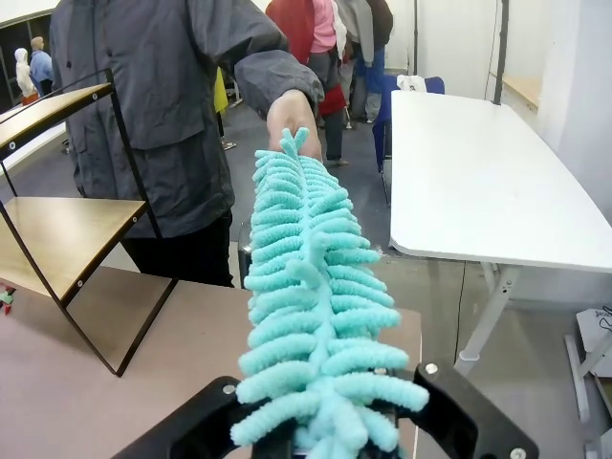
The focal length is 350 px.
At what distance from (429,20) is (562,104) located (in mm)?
2436

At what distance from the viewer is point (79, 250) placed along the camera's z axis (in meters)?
0.380

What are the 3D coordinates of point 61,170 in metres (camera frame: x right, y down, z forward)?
(-2.715, -0.736, 3.092)

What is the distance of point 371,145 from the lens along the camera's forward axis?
2.883 meters

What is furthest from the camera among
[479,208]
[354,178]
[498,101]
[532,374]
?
[354,178]

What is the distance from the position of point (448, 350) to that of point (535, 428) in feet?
1.708

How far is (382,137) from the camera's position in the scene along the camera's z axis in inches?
90.75

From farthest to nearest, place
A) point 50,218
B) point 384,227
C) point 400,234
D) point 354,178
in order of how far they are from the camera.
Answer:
point 354,178 → point 384,227 → point 400,234 → point 50,218

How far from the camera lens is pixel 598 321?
44.94 inches

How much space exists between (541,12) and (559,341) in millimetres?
2590

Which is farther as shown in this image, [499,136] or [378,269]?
[378,269]

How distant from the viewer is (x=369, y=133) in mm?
3097

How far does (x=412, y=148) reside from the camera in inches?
36.60

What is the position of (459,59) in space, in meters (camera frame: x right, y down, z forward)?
(1.543, -1.787, 2.914)

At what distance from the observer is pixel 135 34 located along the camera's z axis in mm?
480

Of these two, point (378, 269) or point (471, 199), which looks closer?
point (471, 199)

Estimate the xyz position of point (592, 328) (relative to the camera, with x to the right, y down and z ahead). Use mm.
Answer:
(1288, 412, 1122)

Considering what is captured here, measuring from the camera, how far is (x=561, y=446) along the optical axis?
87.5cm

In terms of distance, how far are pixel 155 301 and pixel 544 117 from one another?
1.539 metres

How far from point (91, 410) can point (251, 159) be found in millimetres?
2733

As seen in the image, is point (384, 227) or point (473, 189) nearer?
point (473, 189)

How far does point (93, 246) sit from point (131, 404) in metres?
0.215

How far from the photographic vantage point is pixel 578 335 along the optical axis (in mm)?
1235
